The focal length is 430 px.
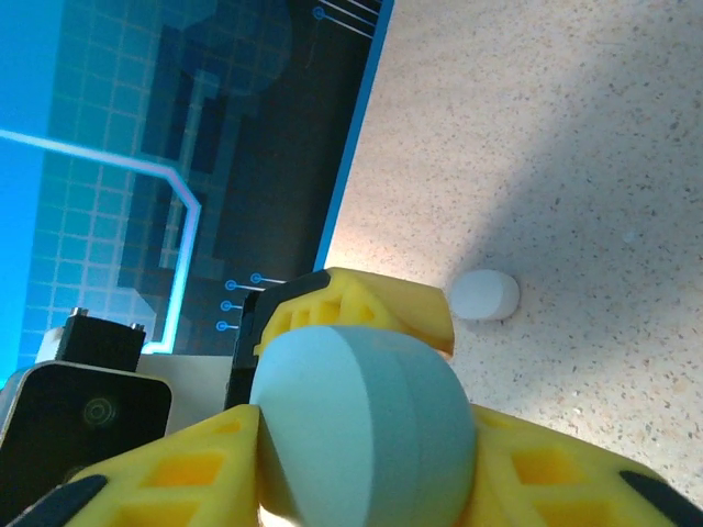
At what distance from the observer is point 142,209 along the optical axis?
629mm

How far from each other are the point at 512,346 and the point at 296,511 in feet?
1.00

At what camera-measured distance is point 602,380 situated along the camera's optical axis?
0.903ft

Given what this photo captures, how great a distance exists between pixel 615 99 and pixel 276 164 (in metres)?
0.50

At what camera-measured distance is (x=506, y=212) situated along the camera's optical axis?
37.1 cm

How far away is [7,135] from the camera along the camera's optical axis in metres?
0.54

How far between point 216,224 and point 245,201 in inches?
2.28

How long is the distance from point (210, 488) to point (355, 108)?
0.72 meters

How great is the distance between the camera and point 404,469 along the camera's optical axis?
0.207ft

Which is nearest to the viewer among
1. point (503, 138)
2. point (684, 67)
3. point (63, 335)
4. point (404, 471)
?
point (404, 471)

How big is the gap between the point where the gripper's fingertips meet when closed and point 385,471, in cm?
3.2

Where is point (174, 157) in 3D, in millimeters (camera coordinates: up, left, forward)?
(162, 262, 627)

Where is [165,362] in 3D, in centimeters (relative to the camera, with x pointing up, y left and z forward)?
(-3.4, 6.7, 15.3)

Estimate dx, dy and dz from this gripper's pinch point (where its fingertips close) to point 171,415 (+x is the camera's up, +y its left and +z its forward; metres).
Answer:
(-0.016, 0.063, 0.053)

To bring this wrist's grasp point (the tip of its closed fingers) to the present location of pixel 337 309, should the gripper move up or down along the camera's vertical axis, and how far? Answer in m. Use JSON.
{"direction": "up", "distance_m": 0.024}

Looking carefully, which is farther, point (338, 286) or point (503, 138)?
point (503, 138)

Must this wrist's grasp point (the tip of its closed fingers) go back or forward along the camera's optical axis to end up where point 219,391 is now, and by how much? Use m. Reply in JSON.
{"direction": "forward", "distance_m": 0.065}

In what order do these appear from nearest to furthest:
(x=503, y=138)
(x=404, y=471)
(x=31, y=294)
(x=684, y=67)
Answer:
(x=404, y=471) → (x=684, y=67) → (x=503, y=138) → (x=31, y=294)

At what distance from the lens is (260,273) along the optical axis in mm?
730

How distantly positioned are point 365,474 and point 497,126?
39.6cm

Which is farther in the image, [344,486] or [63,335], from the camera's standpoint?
[63,335]

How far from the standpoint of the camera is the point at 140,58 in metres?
0.58

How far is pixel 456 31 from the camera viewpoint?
0.48 metres

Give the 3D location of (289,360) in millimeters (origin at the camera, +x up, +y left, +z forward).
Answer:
(-18, 12, 83)

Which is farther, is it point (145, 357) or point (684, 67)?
point (684, 67)

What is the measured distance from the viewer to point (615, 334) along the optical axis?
273 millimetres

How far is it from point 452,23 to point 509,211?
262 mm
